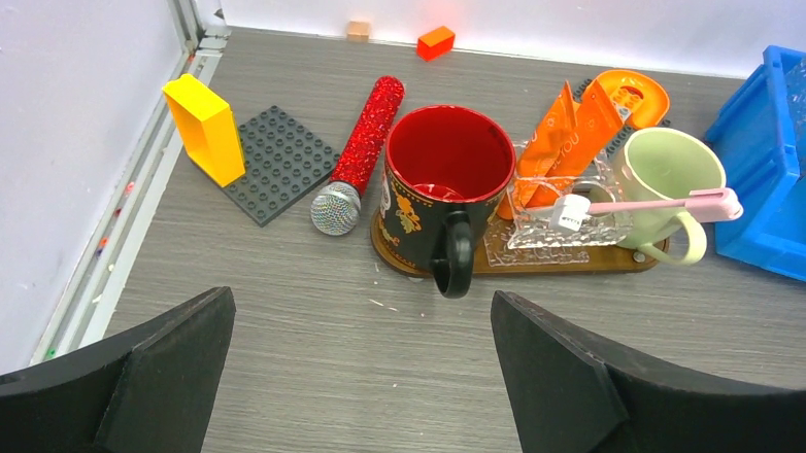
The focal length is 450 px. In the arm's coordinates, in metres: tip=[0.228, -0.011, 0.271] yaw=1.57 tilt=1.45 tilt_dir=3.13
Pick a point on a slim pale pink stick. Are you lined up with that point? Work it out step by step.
Slim pale pink stick: pixel (653, 206)
Where the gripper would land, going straight down: (349, 438)
Error right in the image: about 0.226 m
Error up in the image: about 0.141 m
Image right, in the arm's axes = (cos(yaw), sin(yaw)) = (cos(1.57), sin(1.57)) = (0.001, 1.000)
Image up, in the arm's axes = (-sin(yaw), cos(yaw)) = (-1.000, 0.001)
Move = error right * image right + error up * image up = 0.226 * (0.001, 1.000) + 0.141 * (-1.000, 0.001) = (-0.141, 0.226) m
New position = tip + move = (0.228, -0.011) + (-0.141, 0.226) = (0.087, 0.215) m
Distance to move = sqrt((-0.141)^2 + 0.226^2) = 0.266 m
Lined up (within 0.02 m)? 0.266 >= 0.02, so no
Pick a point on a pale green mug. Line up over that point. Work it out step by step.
Pale green mug: pixel (659, 167)
Where the gripper would land, going straight down: (349, 438)
Error right in the image: about 0.298 m
Error up in the image: about 0.233 m
Image right, in the arm's axes = (cos(yaw), sin(yaw)) = (cos(1.57), sin(1.57)) = (0.001, 1.000)
Image up, in the arm's axes = (-sin(yaw), cos(yaw)) = (-1.000, 0.001)
Move = error right * image right + error up * image up = 0.298 * (0.001, 1.000) + 0.233 * (-1.000, 0.001) = (-0.233, 0.298) m
New position = tip + move = (0.228, -0.011) + (-0.233, 0.298) = (-0.005, 0.287) m
Distance to move = sqrt((-0.233)^2 + 0.298^2) = 0.378 m
Lined up already (within 0.02 m)? 0.378 >= 0.02, so no
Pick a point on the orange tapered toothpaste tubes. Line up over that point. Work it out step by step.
Orange tapered toothpaste tubes: pixel (561, 126)
Where the gripper would land, going straight down: (349, 438)
Error right in the image: about 0.157 m
Error up in the image: about 0.197 m
Image right, in the arm's axes = (cos(yaw), sin(yaw)) = (cos(1.57), sin(1.57)) = (0.001, 1.000)
Image up, in the arm's axes = (-sin(yaw), cos(yaw)) = (-1.000, 0.001)
Move = error right * image right + error up * image up = 0.157 * (0.001, 1.000) + 0.197 * (-1.000, 0.001) = (-0.197, 0.157) m
New position = tip + move = (0.228, -0.011) + (-0.197, 0.157) = (0.031, 0.146) m
Distance to move = sqrt((-0.197)^2 + 0.157^2) = 0.252 m
Lined up already (within 0.02 m)? 0.252 >= 0.02, so no
